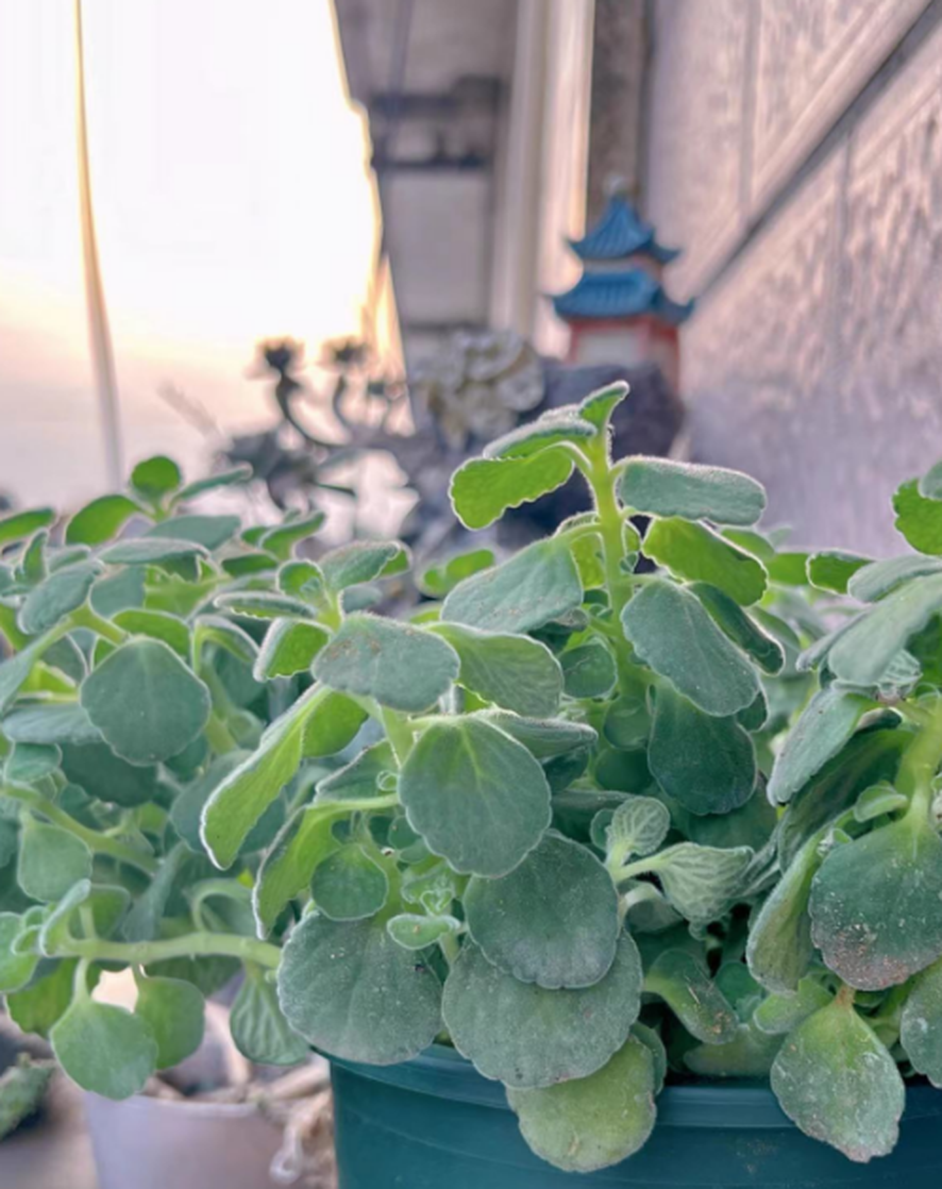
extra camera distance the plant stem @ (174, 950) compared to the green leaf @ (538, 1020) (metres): 0.06
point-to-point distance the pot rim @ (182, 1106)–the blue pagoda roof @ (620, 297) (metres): 0.47
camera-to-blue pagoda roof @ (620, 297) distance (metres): 0.80
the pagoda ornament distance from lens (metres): 0.80
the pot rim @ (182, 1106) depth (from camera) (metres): 0.44
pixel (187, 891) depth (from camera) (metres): 0.39
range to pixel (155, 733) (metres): 0.35
